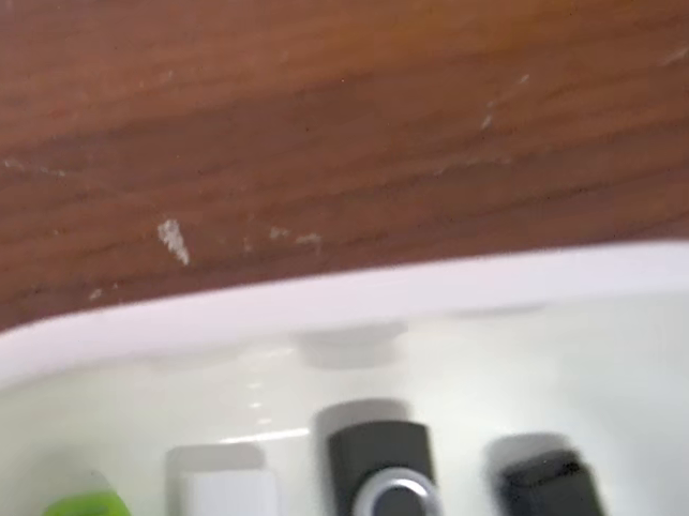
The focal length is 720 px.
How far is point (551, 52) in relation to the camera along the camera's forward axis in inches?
6.92

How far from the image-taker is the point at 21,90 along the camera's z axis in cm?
13.7

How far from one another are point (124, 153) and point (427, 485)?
82 mm

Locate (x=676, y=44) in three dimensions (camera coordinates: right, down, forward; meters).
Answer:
(0.064, -0.041, 0.185)

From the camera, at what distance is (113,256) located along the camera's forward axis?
0.454ft

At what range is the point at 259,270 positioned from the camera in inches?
5.84

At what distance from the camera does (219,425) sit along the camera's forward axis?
0.445ft

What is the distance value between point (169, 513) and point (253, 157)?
0.225 feet

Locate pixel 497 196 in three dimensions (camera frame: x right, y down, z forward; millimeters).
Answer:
(28, -11, 167)

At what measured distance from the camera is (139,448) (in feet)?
0.428

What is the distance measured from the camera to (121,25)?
146 mm

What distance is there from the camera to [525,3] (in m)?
0.176

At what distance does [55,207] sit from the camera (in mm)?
136

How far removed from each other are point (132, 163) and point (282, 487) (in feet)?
0.218

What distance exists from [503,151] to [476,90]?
0.043 ft

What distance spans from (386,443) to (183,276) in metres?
0.048

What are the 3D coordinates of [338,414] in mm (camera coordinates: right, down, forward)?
(-2, 28, 144)
